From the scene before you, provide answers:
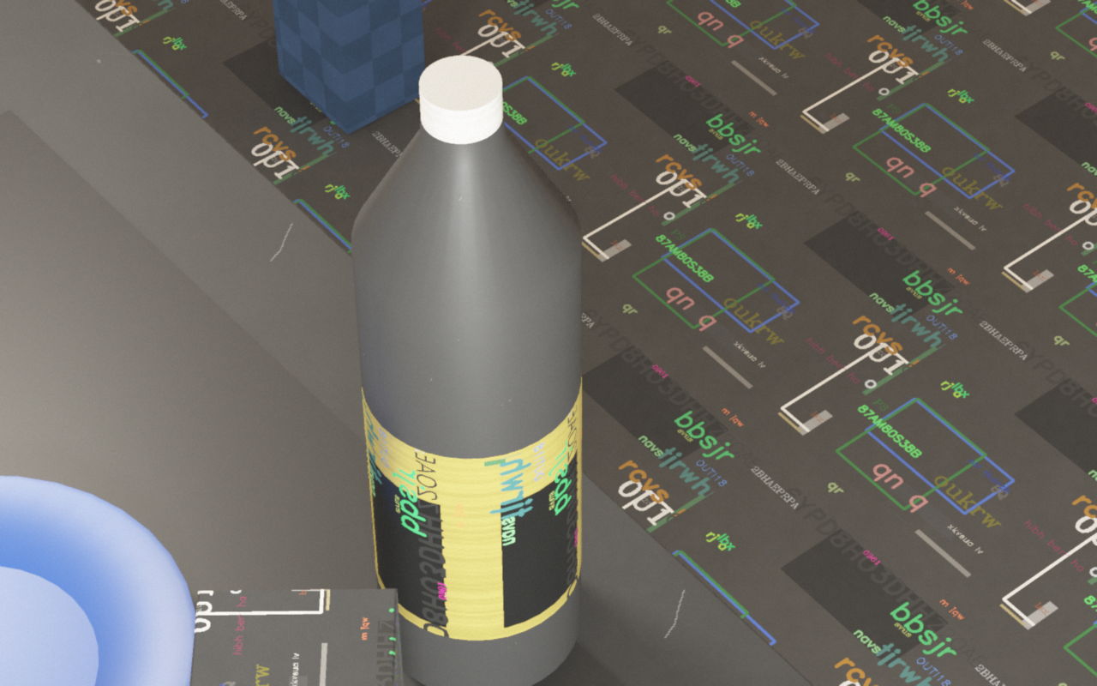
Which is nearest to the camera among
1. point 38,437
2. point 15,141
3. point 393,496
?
point 393,496

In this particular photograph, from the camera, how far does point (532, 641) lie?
1.248 m

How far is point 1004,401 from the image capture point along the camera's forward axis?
2.541 m

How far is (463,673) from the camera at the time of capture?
1254mm

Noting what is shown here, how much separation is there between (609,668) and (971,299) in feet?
4.609

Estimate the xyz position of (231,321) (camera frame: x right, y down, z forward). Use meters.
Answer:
(-0.152, -0.010, 1.419)

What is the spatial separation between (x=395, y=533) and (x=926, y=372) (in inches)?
55.67

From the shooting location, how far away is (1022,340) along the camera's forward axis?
2591mm

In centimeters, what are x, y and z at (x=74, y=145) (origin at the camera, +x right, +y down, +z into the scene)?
(-24.1, -10.1, 150.6)

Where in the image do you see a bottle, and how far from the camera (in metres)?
(472, 391), 1.124 metres

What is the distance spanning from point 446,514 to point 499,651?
0.091 m

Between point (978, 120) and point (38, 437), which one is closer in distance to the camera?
point (38, 437)

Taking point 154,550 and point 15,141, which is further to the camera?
point 15,141

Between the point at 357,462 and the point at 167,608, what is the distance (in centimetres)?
12.3

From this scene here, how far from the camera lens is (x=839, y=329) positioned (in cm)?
260.1

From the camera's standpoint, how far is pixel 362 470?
1353 millimetres

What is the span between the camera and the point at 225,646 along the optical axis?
1.031 metres

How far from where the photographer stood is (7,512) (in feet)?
4.338
